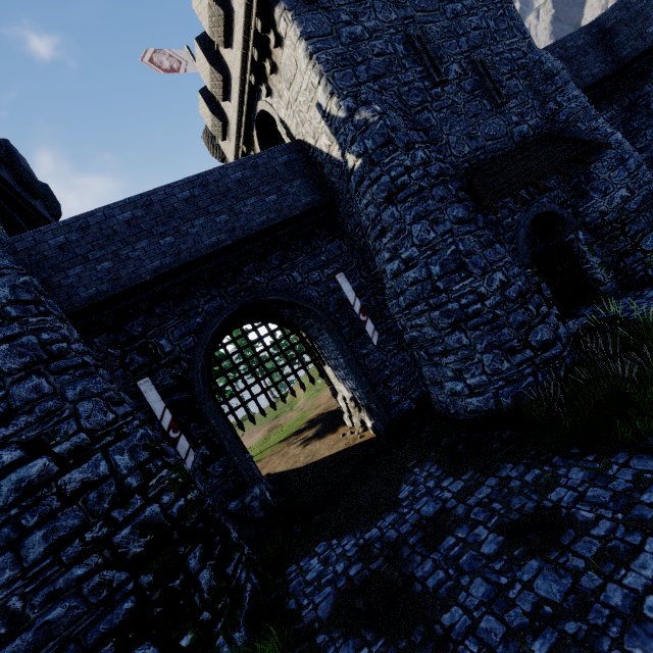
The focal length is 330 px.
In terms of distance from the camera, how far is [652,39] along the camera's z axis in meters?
14.7

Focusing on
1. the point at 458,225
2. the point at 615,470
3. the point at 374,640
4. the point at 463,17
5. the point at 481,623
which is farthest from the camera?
the point at 463,17

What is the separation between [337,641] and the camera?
547 cm

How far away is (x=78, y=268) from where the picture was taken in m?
9.34

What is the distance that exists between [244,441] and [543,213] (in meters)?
32.0

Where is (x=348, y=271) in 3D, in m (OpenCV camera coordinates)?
(0.84, -2.10, 12.54)

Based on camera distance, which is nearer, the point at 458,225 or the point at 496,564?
the point at 496,564

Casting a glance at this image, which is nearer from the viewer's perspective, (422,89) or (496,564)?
(496,564)

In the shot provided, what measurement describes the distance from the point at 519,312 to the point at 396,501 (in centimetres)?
601

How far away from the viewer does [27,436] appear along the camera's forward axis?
5.89m

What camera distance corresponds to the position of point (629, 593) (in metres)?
4.01

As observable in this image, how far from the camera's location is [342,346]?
11805 mm

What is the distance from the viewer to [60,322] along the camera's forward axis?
7.32 meters

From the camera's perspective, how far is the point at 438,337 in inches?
386

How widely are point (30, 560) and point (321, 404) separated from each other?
1865 cm

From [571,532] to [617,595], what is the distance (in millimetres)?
1040

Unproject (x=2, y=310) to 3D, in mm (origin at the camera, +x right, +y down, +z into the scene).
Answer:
(-6418, -313, 6469)

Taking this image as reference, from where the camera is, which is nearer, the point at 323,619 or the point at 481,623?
the point at 481,623

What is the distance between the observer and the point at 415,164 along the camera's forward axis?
30.7 feet

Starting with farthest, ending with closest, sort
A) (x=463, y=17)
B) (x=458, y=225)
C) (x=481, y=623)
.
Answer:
(x=463, y=17), (x=458, y=225), (x=481, y=623)

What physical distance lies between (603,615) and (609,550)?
94cm

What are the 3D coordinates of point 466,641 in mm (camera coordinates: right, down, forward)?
(1918, 4304, 4465)

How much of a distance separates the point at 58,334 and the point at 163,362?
3300 millimetres
